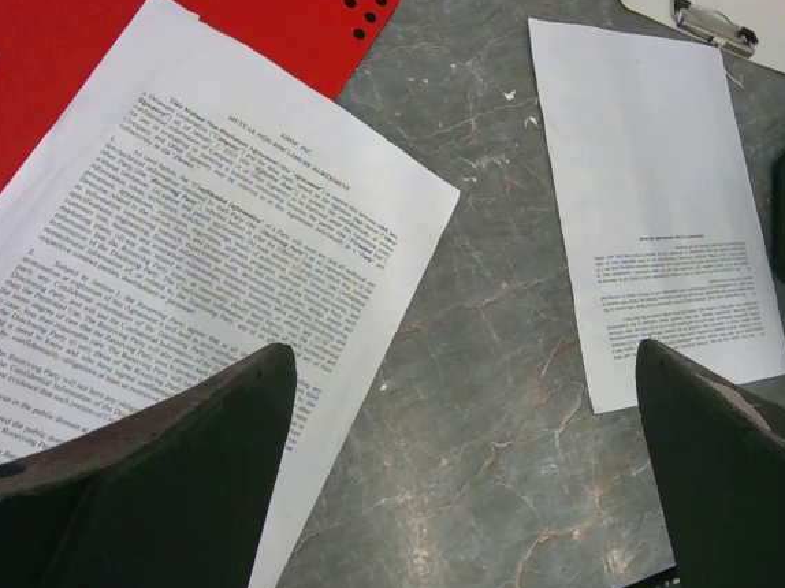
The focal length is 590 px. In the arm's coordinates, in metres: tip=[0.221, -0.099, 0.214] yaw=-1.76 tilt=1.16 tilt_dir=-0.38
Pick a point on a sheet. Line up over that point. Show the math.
Sheet: at (651, 182)
Spot straight below the gripper: (321, 392)
Gap right in the image ~ 0.250 m
Gap up in the image ~ 0.167 m
Image right, in the arm's axes = (cos(yaw), sin(yaw)) = (cos(-1.76), sin(-1.76)) = (-0.188, -0.982)
Image up, in the arm's axes = (-sin(yaw), cos(yaw)) = (0.982, -0.188)
Move = gap right * image right + gap up * image up = 0.250 * (-0.188, -0.982) + 0.167 * (0.982, -0.188) = (0.117, -0.277) m
Target = tip + move = (0.221, -0.099) + (0.117, -0.277) = (0.338, -0.376) m
Length of the move = sqrt(0.117**2 + (-0.277)**2) = 0.301 m
Lined up before the move (within 0.02 m)? 0.301 >= 0.02, so no
